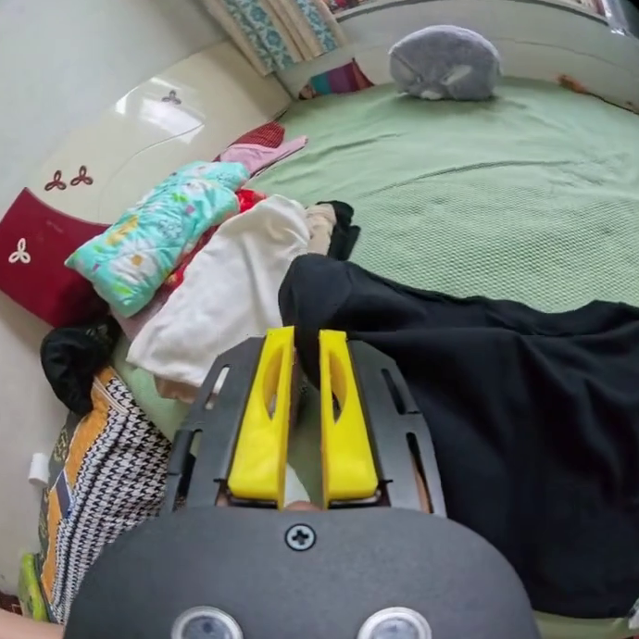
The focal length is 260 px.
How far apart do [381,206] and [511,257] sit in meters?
0.250

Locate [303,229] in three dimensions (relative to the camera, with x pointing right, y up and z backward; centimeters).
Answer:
(-2.2, 12.8, -35.6)

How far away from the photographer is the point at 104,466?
1.481 feet

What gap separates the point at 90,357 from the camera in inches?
21.06

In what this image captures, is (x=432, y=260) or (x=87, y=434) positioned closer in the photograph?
(x=432, y=260)

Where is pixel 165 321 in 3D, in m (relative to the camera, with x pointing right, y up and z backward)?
(-0.227, 0.000, -0.341)

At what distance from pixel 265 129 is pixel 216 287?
924mm

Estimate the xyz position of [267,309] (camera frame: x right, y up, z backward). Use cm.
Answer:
(-6.8, 1.3, -33.4)

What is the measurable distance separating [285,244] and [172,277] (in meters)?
0.369

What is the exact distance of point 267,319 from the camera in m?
0.330

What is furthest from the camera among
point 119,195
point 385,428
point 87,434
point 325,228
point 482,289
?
point 119,195

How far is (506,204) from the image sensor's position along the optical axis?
346 millimetres

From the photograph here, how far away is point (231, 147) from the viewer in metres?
0.848

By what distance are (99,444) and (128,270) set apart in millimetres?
451

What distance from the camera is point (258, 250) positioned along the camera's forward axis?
36.7 centimetres

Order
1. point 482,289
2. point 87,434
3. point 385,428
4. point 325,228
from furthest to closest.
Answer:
point 87,434 → point 325,228 → point 482,289 → point 385,428

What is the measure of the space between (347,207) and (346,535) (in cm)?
47.4

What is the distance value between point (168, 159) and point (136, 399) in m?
0.869

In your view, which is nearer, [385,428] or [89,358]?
[385,428]

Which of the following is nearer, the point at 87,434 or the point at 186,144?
the point at 87,434

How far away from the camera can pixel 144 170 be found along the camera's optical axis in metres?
0.730

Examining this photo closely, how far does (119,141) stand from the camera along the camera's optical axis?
0.637 meters

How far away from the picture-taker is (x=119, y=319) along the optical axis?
58.5 cm
